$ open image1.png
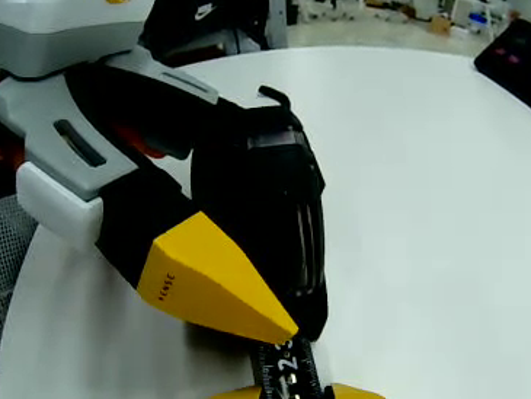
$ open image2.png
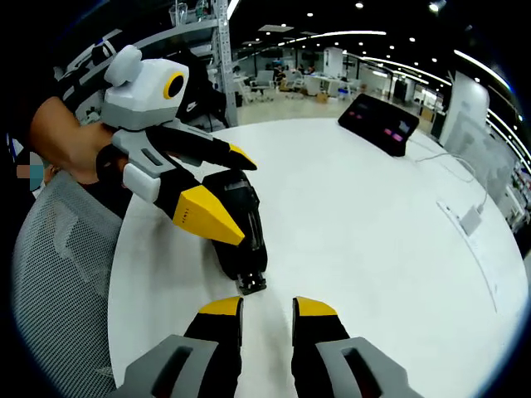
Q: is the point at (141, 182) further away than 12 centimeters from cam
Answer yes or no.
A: no
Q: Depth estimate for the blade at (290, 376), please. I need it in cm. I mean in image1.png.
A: About 10.2 centimeters from the camera.
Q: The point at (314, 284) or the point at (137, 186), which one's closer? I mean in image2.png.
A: The point at (137, 186) is in front.
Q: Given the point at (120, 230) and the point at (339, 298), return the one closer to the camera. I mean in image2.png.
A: Pretty sure it's the point at (339, 298).
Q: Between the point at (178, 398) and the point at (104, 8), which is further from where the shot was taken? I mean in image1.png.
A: I think the point at (178, 398).
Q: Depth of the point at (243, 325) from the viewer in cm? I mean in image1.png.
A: It's about 8.9 centimeters away.
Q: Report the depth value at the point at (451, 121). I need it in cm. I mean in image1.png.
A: The camera is 25.0 centimeters from the point at (451, 121).
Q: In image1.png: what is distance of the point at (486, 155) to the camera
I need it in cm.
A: 21.2 centimeters from the camera.
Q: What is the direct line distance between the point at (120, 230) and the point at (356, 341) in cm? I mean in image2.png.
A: approx 36.7 centimeters
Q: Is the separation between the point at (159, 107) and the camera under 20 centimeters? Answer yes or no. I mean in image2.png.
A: yes
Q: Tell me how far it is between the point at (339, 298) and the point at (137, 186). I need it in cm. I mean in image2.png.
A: About 19.2 centimeters, straight-line.
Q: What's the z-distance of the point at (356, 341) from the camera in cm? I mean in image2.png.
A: It's roughly 4.9 centimeters from the lens.
